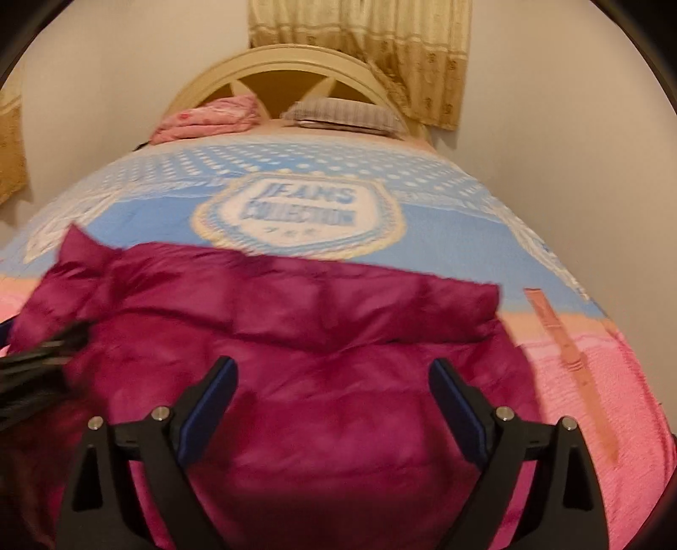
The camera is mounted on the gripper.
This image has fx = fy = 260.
which nearer the spot at [515, 269] or the magenta puffer jacket at [339, 339]: The magenta puffer jacket at [339, 339]
farther from camera (the spot at [207, 346] vs the bed at [423, 178]): The bed at [423, 178]
nearest to cam (the spot at [397, 81]|the spot at [119, 346]): The spot at [119, 346]
closer one (the spot at [196, 284], the spot at [163, 337]): The spot at [163, 337]
camera-to-spot at [242, 334] distance: 15.3 centimetres
true distance the bed at [423, 178] to the magenta puffer jacket at [339, 339]: 57.6 centimetres
